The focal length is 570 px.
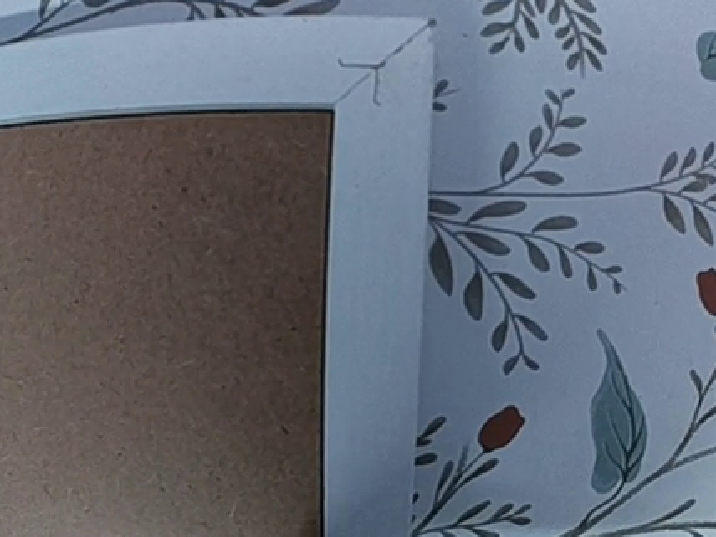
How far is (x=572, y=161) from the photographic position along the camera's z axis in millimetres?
98

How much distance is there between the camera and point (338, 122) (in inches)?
3.43

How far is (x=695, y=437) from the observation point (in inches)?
3.91

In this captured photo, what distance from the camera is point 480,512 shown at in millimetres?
104

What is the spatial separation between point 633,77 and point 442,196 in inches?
1.74

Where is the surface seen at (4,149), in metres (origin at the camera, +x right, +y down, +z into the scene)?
(-0.069, -0.024, 0.096)

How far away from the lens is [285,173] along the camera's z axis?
3.60 inches

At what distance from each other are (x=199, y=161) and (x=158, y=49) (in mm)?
21

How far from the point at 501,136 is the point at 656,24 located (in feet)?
0.135

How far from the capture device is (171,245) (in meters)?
0.094

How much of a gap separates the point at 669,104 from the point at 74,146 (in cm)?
11.2

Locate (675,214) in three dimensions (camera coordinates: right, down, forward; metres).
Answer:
(0.060, -0.011, 0.097)

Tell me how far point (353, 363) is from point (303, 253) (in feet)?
0.064

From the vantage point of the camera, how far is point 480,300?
0.333 feet

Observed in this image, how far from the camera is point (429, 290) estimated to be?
0.102m

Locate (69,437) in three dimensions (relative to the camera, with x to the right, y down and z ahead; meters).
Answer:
(-0.057, 0.031, 0.098)

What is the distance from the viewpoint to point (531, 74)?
9.8cm

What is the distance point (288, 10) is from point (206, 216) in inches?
1.67
